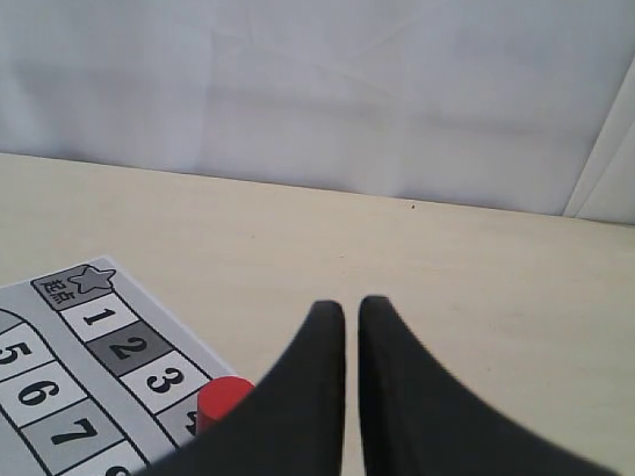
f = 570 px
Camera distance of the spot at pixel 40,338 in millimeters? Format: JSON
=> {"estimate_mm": 435}
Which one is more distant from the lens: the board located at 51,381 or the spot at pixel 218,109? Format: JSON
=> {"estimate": "spot at pixel 218,109"}
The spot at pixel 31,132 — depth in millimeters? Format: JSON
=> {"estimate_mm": 715}
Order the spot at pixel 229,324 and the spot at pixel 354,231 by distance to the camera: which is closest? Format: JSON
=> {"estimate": "spot at pixel 229,324"}
